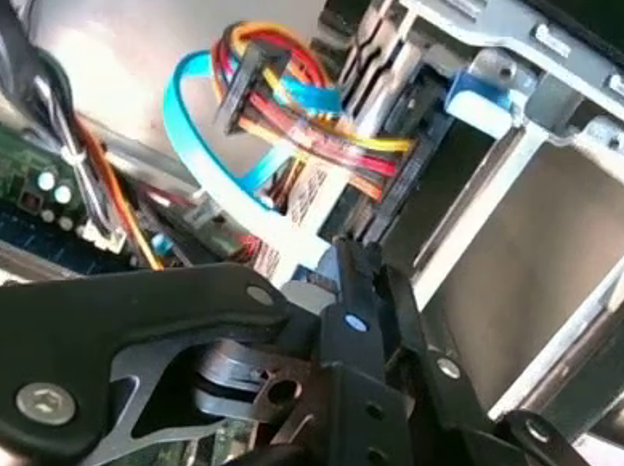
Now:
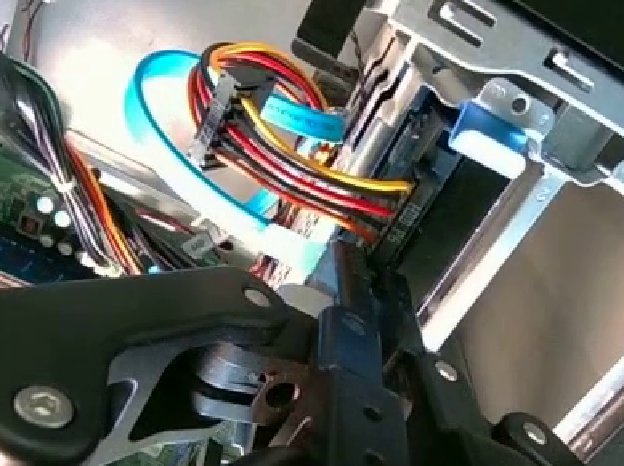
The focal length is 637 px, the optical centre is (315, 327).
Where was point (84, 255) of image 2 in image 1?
[86, 229]
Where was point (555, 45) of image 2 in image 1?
[539, 20]
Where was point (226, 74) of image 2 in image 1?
[253, 44]
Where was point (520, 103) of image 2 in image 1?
[506, 71]
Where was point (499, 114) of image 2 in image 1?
[489, 80]
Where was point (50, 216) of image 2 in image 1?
[50, 193]
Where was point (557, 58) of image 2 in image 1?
[539, 31]
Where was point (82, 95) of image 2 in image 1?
[80, 75]
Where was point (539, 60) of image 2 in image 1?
[525, 32]
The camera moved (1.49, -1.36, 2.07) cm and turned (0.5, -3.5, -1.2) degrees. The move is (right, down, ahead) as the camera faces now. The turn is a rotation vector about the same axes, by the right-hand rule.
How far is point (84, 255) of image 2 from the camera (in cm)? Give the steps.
Match in image 1: (86, 229)
Lens distortion: small
With the camera's turn undone = (86, 229) rotated by (-0.5, 3.5, 1.2) degrees = (131, 232)
Disparity in x = 131 - 84 = 47 px
Pixels from centre = 131 - 315 = -184 px
Depth = (focal length × move right - pixels from centre × move ahead) / disparity = (637 × 1.49 - (-184) × 2.07) / 47 = (949.13 - (-380.88)) / 47 = 1330.01 / 47 = 28.3 cm
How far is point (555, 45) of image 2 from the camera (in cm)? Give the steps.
Match in image 1: (539, 20)
Lens distortion: small
With the camera's turn undone = (539, 20) rotated by (-0.5, 3.5, 1.2) degrees = (589, 25)
Disparity in x = 589 - 555 = 34 px
Pixels from centre = 589 - 315 = 274 px
Depth = (focal length × move right - pixels from centre × move ahead) / disparity = (637 × 1.49 - 274 × 2.07) / 34 = (949.13 - 567.18) / 34 = 381.95 / 34 = 11.2 cm
